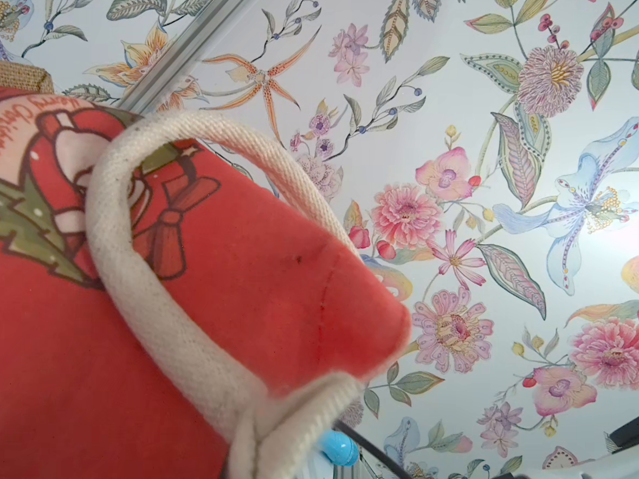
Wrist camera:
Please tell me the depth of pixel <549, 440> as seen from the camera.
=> Around 744 mm
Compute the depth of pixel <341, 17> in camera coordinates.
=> Around 672 mm
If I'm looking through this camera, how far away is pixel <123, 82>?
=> Around 640 mm
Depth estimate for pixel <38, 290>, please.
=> Around 87 mm
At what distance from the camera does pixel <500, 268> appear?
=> Around 708 mm
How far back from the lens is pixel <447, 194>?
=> Around 698 mm
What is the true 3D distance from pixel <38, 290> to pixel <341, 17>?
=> Around 704 mm
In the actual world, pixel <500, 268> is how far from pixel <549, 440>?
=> Around 323 mm
